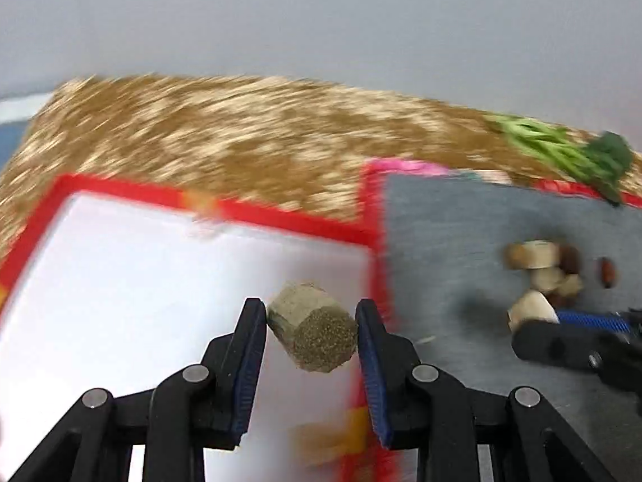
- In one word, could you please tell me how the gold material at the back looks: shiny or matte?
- Shiny
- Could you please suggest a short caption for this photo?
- Robot gripper at work
- Measure the width of the object at (313,326) from the image.
- 2.5 cm
- Now determine: the mat at (483,232) or the object at (313,326), which is farther from the camera?
- the mat
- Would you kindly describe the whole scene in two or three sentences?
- A black two-fingered gripper holds a rough, tan chunk over a white surface with a red border. To the right, a grey surface holds a small cluster of brown and cream pieces, and another dark gripper with a blue part reaches in holding a pale piece. Shiny gold material lies behind them, with a green leafy item at the upper right and a plain pale grey background.
